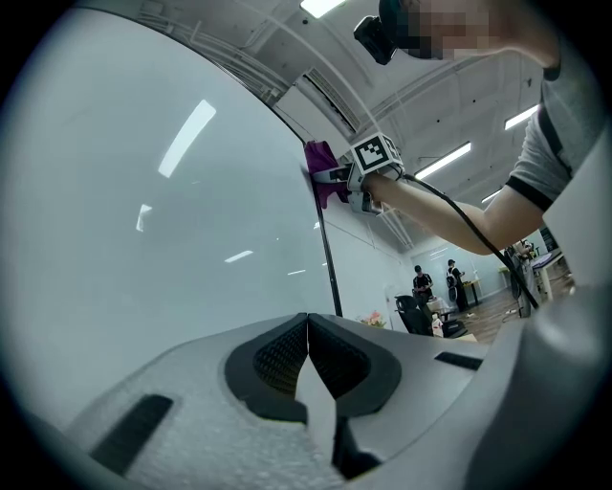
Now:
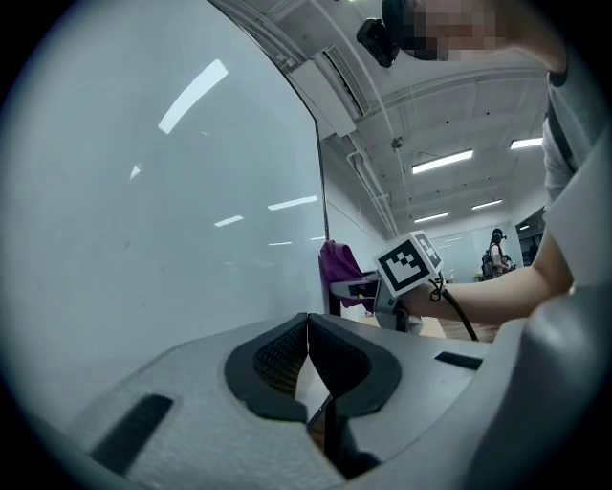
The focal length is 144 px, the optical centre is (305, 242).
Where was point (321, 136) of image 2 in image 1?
hidden
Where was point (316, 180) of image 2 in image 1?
[310, 211]
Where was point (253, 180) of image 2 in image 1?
[185, 242]
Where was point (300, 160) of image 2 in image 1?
[282, 189]
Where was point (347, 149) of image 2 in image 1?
hidden
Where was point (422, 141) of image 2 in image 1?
[418, 146]
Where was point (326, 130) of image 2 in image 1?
hidden
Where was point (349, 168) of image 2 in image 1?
hidden
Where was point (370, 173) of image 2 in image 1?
hidden
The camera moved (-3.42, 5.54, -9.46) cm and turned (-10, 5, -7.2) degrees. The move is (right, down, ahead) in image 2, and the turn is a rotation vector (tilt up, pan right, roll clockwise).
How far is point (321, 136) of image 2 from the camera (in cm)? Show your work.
Match in image 1: hidden, so can't triangulate
Depth by eye ≈ 157.7 cm
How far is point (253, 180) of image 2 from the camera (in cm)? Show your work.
Match in image 1: (185, 242)
Lens distortion: too large to triangulate
Depth by eye ≈ 18.1 cm
